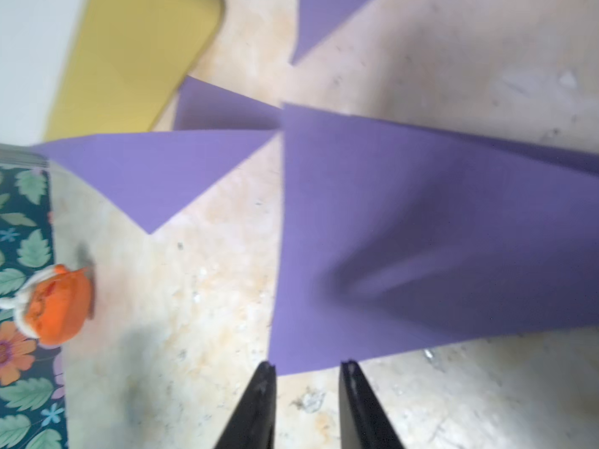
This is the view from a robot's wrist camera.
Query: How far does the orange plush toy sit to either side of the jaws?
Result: 31.4 cm to the left
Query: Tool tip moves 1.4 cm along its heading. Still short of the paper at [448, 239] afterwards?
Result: yep
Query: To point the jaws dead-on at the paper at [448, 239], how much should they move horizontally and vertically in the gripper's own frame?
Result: 5.7 cm to the right, 3.1 cm up
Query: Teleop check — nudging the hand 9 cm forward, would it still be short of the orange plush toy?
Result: yep
